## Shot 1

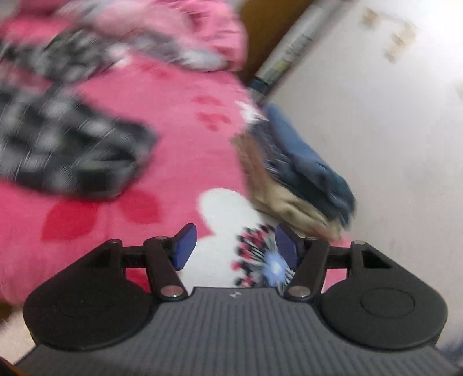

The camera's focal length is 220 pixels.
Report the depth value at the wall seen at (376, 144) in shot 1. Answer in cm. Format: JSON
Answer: {"estimate_cm": 102.9}
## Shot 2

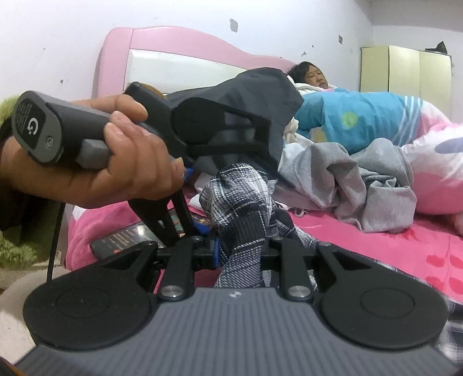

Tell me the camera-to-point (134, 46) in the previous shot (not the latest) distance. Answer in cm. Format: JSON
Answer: {"estimate_cm": 46.9}
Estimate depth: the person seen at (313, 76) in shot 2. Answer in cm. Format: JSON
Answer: {"estimate_cm": 106.5}
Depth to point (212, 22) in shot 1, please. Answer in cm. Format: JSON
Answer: {"estimate_cm": 75.4}
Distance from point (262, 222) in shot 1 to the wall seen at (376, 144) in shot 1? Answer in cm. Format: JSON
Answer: {"estimate_cm": 109.3}
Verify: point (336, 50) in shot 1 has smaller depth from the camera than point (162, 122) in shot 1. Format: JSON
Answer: {"estimate": false}
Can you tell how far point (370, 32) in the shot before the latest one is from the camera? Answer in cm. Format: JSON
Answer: {"estimate_cm": 111.3}
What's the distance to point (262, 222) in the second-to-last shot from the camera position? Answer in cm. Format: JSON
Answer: {"estimate_cm": 29.3}
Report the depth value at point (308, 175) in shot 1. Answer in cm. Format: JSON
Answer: {"estimate_cm": 23.6}
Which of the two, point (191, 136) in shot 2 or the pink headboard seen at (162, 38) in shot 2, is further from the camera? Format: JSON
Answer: {"estimate": "pink headboard seen at (162, 38) in shot 2"}
